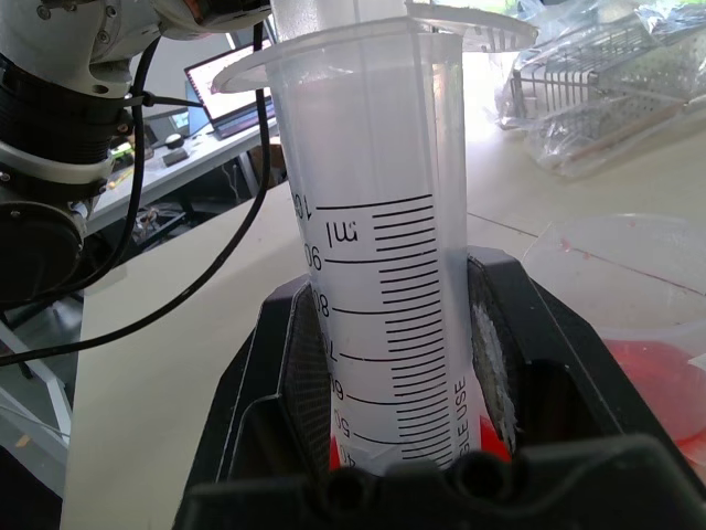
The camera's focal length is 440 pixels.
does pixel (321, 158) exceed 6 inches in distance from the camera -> no
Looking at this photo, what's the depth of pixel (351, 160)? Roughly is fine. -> 3 inches
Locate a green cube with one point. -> not in frame
